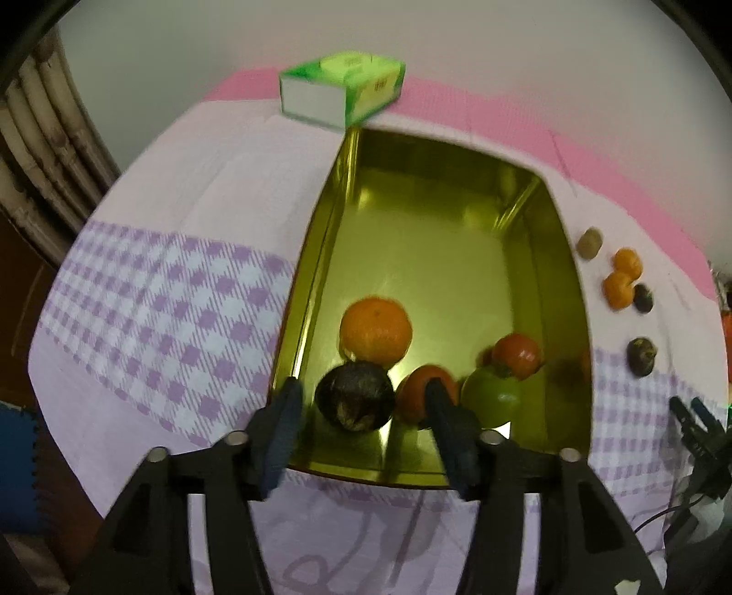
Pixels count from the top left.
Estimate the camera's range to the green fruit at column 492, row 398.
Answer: 0.135 m
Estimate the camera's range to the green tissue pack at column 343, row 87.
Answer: 0.208 m
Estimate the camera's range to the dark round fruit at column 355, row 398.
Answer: 0.126 m
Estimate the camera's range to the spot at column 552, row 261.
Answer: 0.179 m
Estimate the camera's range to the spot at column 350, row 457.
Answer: 0.145 m
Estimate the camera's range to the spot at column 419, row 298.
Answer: 0.185 m
